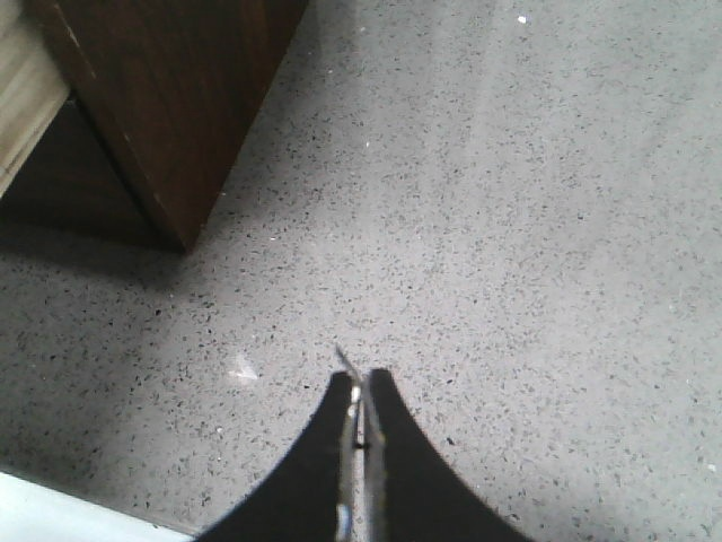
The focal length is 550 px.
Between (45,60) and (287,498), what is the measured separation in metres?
0.190

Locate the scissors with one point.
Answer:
(348,366)

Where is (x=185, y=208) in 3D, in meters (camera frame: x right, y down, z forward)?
(-0.095, -0.027, 0.292)

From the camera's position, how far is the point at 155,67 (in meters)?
0.238

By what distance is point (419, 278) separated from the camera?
302mm

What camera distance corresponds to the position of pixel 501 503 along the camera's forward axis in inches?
9.50

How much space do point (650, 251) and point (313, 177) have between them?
19.7cm

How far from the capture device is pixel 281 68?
1.290 ft

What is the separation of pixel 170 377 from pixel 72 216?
104 millimetres

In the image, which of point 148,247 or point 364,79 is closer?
point 148,247

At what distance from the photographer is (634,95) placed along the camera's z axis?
37.1 cm

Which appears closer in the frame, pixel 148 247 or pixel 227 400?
pixel 227 400

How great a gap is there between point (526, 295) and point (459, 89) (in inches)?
6.32

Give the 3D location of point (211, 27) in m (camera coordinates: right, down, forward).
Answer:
(-0.077, -0.116, 0.279)

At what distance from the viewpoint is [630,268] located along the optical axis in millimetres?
300

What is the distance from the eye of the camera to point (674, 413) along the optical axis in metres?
0.259

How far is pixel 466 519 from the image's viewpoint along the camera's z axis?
6.7cm

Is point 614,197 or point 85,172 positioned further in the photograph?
point 614,197
